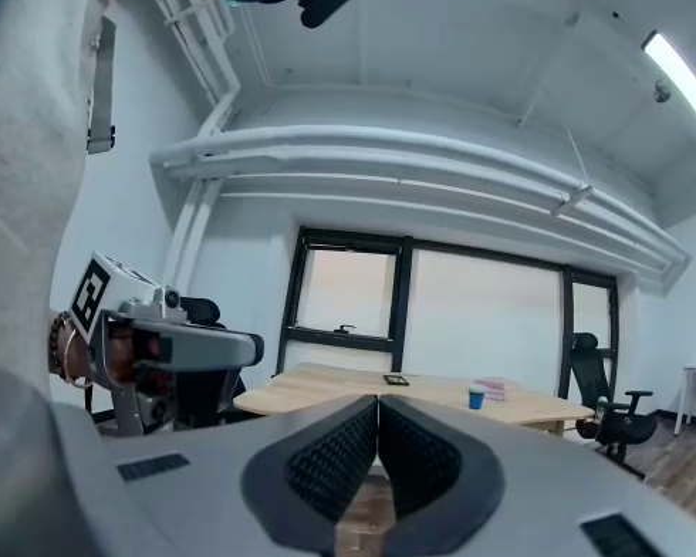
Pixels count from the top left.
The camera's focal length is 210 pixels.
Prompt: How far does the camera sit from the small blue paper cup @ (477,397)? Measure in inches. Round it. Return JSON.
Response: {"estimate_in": 26}

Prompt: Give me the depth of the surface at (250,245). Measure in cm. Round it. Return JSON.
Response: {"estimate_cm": 157}

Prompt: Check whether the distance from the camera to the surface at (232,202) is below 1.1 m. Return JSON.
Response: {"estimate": false}

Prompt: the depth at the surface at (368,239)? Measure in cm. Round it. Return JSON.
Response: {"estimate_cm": 175}

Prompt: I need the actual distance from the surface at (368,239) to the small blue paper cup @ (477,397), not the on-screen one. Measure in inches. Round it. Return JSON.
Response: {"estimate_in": 54}

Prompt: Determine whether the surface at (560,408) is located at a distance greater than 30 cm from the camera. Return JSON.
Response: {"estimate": true}

